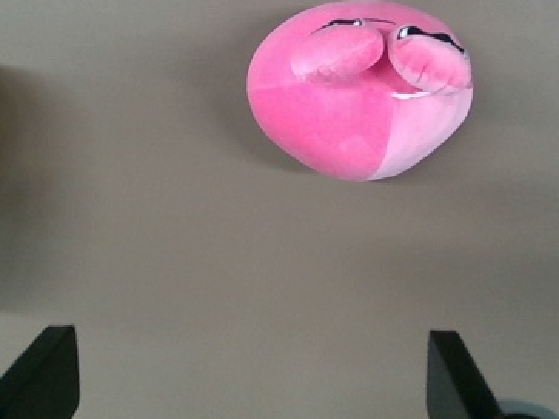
> Where does the hot-pink toy sit laterally compared with the fingertips?
Estimate: 0.056 meters to the right.
> Along the tool's pointing axis, how far past the tip is the hot-pink toy?
0.253 meters in the pointing direction.
